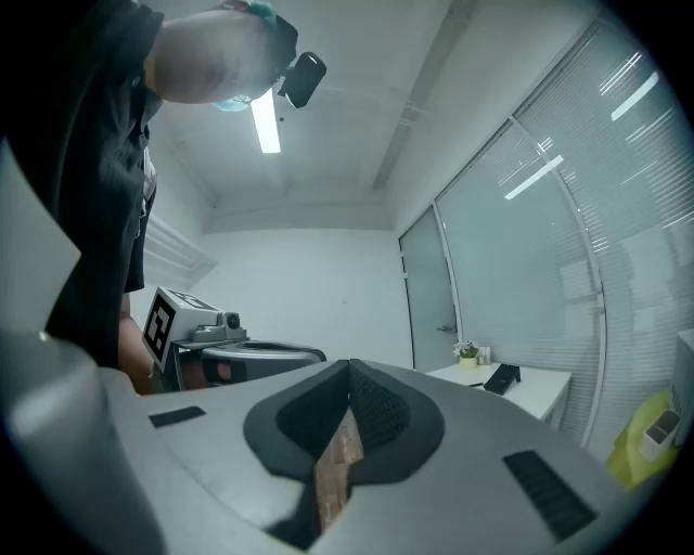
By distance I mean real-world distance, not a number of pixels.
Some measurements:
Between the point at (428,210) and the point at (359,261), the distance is 1.14m.
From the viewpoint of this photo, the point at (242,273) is 2.09m away.
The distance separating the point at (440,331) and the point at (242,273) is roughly 2.61m.
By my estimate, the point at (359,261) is 2.34m from the camera.
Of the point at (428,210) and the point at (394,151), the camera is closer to the point at (428,210).
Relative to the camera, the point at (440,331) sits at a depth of 1.55m.
